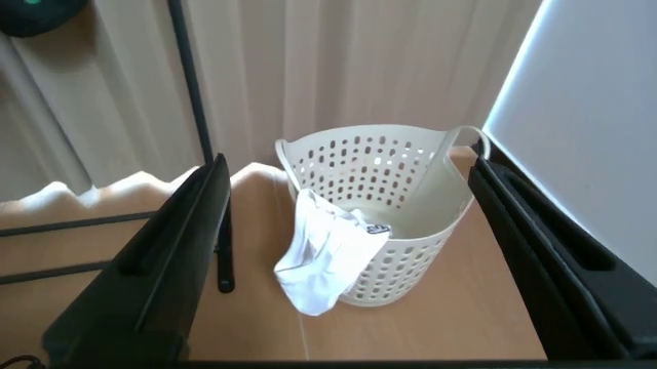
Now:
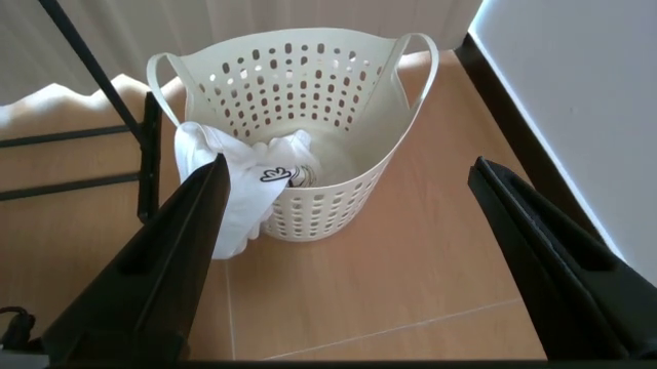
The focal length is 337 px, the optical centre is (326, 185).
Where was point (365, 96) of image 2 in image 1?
[418, 177]
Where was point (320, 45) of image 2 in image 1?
[382, 137]
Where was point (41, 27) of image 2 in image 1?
[152, 126]
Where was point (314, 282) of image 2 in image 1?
[386, 346]
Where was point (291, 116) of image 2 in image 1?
[349, 196]
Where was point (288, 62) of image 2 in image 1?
[355, 150]
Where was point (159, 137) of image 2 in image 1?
[230, 216]
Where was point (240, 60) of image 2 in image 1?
[321, 149]
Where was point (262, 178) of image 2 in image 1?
[368, 231]
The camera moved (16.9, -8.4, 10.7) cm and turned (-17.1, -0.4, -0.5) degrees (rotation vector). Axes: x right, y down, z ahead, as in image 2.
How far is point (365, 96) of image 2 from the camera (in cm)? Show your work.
In image 1: (418, 177)
Lens distortion: small
With the camera's turn undone = (418, 177) rotated by (17.1, 0.4, 0.5) degrees = (426, 73)
Disparity in x = 426 - 365 = 61 px
Pixels from centre = 426 - 326 = 100 px
Depth = (focal length × move right - pixels from centre × move ahead) / disparity = (337 × 16.9 - 100 × 10.7) / 61 = (5695.3 - 1070) / 61 = 4625.3 / 61 = 75.8 cm
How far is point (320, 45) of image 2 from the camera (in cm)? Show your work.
In image 1: (382, 137)
Lens distortion: small
With the camera's turn undone = (382, 137) rotated by (17.1, 0.4, 0.5) degrees = (391, 27)
Disparity in x = 391 - 320 = 71 px
Pixels from centre = 391 - 326 = 65 px
Depth = (focal length × move right - pixels from centre × move ahead) / disparity = (337 × 16.9 - 65 × 10.7) / 71 = (5695.3 - 695.5) / 71 = 4999.8 / 71 = 70.4 cm
